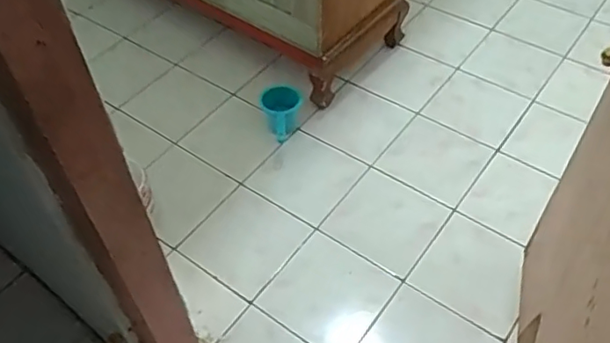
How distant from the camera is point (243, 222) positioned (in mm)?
1786

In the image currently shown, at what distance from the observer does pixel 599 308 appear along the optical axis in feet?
2.86

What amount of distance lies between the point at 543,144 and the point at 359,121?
657mm

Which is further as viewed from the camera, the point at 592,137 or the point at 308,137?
the point at 308,137

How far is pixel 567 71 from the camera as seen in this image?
2193 mm

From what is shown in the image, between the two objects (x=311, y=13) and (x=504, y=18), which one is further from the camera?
(x=504, y=18)

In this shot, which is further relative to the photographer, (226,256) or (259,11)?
(259,11)

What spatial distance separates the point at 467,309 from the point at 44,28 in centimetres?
133.7

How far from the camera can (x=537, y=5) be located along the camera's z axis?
2.60 metres

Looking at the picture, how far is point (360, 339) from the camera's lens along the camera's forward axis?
151.8cm

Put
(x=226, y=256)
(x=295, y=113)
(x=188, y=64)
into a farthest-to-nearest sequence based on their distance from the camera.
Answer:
(x=188, y=64)
(x=295, y=113)
(x=226, y=256)

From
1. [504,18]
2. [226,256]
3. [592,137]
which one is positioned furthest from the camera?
[504,18]

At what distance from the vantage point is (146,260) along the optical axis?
3.499 ft

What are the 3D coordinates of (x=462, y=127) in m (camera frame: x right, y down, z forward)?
(0.563, -0.155, 2.031)

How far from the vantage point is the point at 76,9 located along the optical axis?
97.72 inches

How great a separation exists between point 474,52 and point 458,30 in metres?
0.17

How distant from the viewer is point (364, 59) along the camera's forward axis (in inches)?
88.22

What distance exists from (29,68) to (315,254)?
3.775 ft

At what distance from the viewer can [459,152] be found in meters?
1.97

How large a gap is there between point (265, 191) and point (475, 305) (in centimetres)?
73.0

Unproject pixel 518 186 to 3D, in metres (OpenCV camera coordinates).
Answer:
(0.691, 0.050, 1.845)

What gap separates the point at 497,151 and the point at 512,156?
0.06 meters

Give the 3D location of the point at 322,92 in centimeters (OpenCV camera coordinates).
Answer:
(6.2, -28.4, 205.2)
